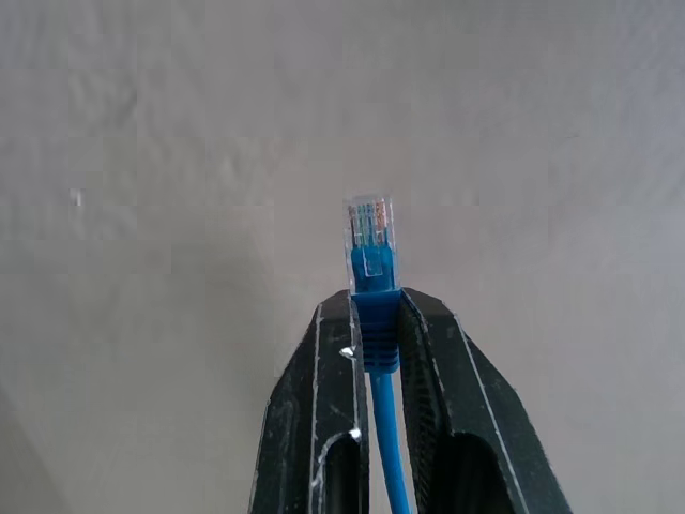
Operator: distance from camera to the surface at (133,85)?
Robot: 12.3 centimeters.
Operator: As seen in the photo, which lies farther from the camera: the surface at (322,396) or the surface at (18,266)?
Robot: The surface at (18,266).
Operator: Give the 3D distance separating the surface at (389,368) and the surface at (442,161).
Robot: 6.8 centimeters.
